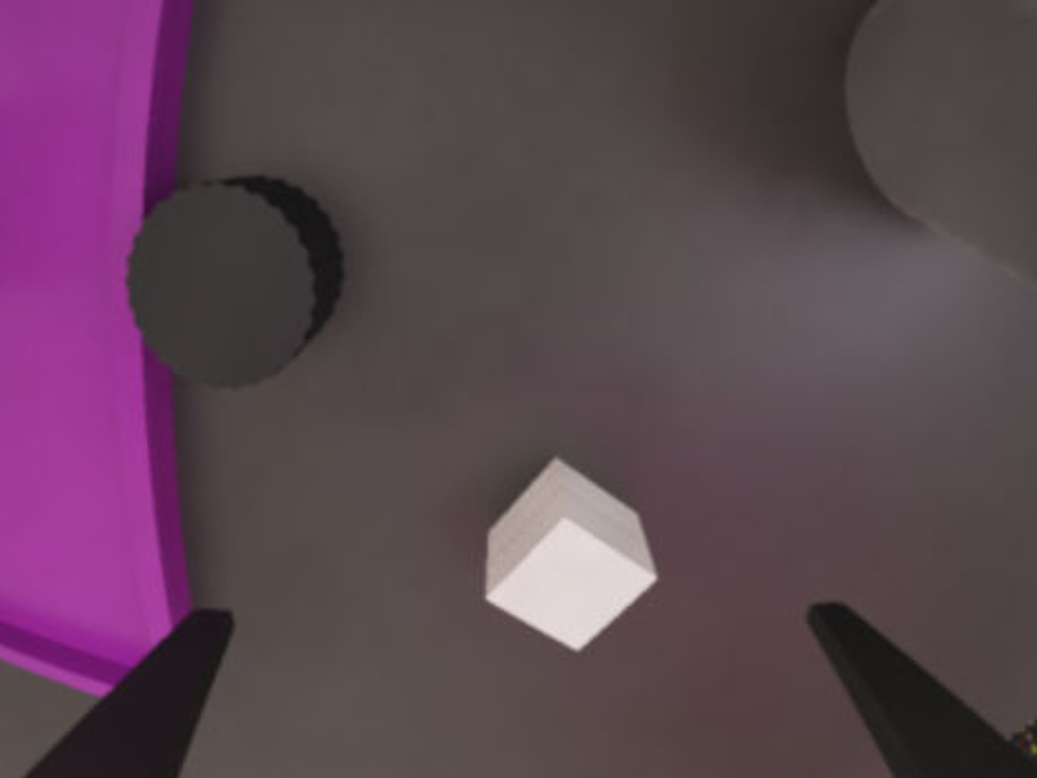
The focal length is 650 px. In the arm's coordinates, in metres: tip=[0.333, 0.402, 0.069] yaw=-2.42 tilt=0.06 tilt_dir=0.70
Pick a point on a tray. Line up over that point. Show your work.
Tray: pixel (14, 342)
Spot straight below the gripper: (526, 479)
Gap right in the picture ≈ -0.135 m
Gap up in the picture ≈ 0.032 m
Picture right, in the arm's axes = (cos(yaw), sin(yaw)) = (cos(-2.42), sin(-2.42)) = (-0.751, -0.661)
Picture up, in the arm's axes = (-sin(yaw), cos(yaw)) = (0.661, -0.751)
Move = gap right * picture right + gap up * picture up = -0.135 * (-0.751, -0.661) + 0.032 * (0.661, -0.751) = (0.123, 0.065) m
Target = tip + move = (0.333, 0.402) + (0.123, 0.065) = (0.456, 0.467) m
Length of the move = sqrt(0.123^2 + 0.065^2) = 0.139 m
Lined up before the move (within 0.02 m)? 0.139 >= 0.02, so no
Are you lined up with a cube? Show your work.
Cube: pixel (567, 556)
Spot straight below the gripper: (526, 479)
Gap right in the picture ≈ 0.008 m
Gap up in the picture ≈ -0.003 m
Picture right, in the arm's axes = (cos(yaw), sin(yaw)) = (cos(-2.42), sin(-2.42)) = (-0.751, -0.661)
Picture up, in the arm's axes = (-sin(yaw), cos(yaw)) = (0.661, -0.751)
Move = gap right * picture right + gap up * picture up = 0.008 * (-0.751, -0.661) + (-0.003) * (0.661, -0.751) = (-0.008, -0.003) m
Target = tip + move = (0.333, 0.402) + (-0.008, -0.003) = (0.325, 0.399) m
Length of the move = sqrt((-0.008)^2 + (-0.003)^2) = 0.009 m
Lined up (within 0.02 m)? 0.009 < 0.02, so yes
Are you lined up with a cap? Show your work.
Cap: pixel (233, 279)
Spot straight below the gripper: (526, 479)
Gap right in the picture ≈ -0.057 m
Gap up in the picture ≈ 0.052 m
Picture right, in the arm's axes = (cos(yaw), sin(yaw)) = (cos(-2.42), sin(-2.42)) = (-0.751, -0.661)
Picture up, in the arm's axes = (-sin(yaw), cos(yaw)) = (0.661, -0.751)
Move = gap right * picture right + gap up * picture up = -0.057 * (-0.751, -0.661) + 0.052 * (0.661, -0.751) = (0.077, -0.001) m
Target = tip + move = (0.333, 0.402) + (0.077, -0.001) = (0.410, 0.401) m
Length of the move = sqrt(0.077^2 + (-0.001)^2) = 0.077 m
Lined up (within 0.02 m)? 0.077 >= 0.02, so no
